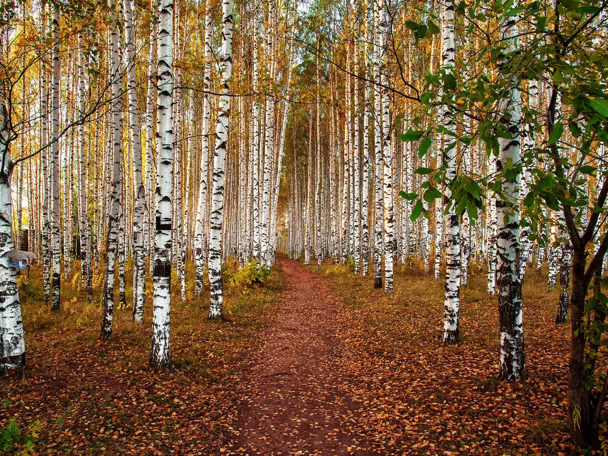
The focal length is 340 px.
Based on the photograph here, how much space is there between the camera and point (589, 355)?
2.91 m

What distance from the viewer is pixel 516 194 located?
574 centimetres

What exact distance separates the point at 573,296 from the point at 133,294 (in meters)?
9.02

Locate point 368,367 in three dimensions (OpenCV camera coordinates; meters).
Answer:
(1.31, 2.83, 6.83)

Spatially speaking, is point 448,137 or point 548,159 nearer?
point 548,159

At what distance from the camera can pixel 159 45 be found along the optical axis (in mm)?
5959

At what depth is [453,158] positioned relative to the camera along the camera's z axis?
20.5 ft

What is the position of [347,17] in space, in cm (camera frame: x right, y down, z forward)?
(188, -911, 1456)

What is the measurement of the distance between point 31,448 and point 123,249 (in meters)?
7.36

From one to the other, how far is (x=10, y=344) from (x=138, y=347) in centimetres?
221

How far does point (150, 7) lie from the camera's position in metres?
9.15

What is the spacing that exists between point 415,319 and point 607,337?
13.5 feet

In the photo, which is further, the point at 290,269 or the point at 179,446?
the point at 290,269

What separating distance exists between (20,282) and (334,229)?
1768 cm

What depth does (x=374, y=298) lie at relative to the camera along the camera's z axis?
12100 mm

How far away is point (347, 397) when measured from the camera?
572 cm

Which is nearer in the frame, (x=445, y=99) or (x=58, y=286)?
(x=445, y=99)

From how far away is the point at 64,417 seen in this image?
448 centimetres

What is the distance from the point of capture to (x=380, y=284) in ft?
44.8

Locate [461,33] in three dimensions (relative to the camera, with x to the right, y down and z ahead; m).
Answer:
(1.45, -1.79, 3.10)

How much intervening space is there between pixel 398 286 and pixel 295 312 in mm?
4313

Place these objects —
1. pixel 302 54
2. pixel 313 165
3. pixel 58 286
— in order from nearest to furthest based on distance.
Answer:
pixel 58 286
pixel 302 54
pixel 313 165

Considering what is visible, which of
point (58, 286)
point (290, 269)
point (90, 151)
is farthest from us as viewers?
point (290, 269)
